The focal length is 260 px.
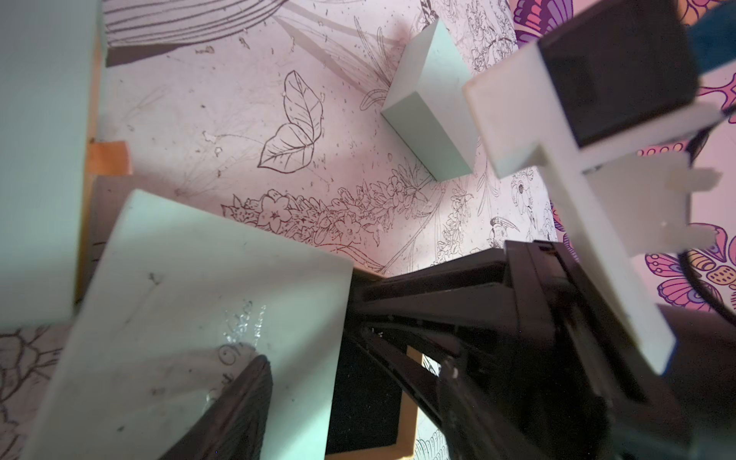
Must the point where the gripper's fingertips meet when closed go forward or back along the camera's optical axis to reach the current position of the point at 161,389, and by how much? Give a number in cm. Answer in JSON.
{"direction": "back", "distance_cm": 1.8}

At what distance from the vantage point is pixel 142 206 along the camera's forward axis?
0.079 m

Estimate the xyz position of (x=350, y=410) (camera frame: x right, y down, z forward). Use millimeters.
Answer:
(-2, 92, 137)

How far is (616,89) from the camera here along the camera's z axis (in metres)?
0.064

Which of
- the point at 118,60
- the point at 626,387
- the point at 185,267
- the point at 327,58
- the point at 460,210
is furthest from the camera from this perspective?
the point at 460,210

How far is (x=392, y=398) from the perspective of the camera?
0.156 meters

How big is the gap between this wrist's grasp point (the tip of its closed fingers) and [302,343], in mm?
26

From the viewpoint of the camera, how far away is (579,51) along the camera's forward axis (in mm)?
65

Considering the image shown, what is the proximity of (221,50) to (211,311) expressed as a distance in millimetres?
124

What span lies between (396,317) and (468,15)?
16.77 inches

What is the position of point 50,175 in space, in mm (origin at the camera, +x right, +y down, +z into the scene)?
(-79, -12, 66)

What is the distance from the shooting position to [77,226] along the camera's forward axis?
0.226 feet

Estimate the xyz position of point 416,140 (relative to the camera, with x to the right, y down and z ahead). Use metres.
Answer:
(0.053, -0.070, 0.223)

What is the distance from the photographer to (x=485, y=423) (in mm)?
65

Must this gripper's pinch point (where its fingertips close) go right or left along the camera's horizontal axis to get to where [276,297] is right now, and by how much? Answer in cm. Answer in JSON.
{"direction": "left", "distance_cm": 3.1}

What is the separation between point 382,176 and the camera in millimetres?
206

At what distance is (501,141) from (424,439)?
0.741 ft

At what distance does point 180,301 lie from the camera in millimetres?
83

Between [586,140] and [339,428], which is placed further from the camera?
[339,428]

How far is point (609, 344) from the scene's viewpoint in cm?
7.1

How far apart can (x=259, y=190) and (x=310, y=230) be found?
0.120 feet

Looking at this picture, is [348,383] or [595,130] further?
[348,383]

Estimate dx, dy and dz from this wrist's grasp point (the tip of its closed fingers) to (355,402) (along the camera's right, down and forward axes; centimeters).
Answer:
(0.0, 3.9, 4.4)

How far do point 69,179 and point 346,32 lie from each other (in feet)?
0.635

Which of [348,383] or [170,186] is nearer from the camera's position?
[170,186]

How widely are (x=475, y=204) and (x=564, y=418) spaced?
0.886ft

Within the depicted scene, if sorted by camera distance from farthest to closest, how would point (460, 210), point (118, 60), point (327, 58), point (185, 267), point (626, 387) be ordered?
1. point (460, 210)
2. point (327, 58)
3. point (118, 60)
4. point (185, 267)
5. point (626, 387)
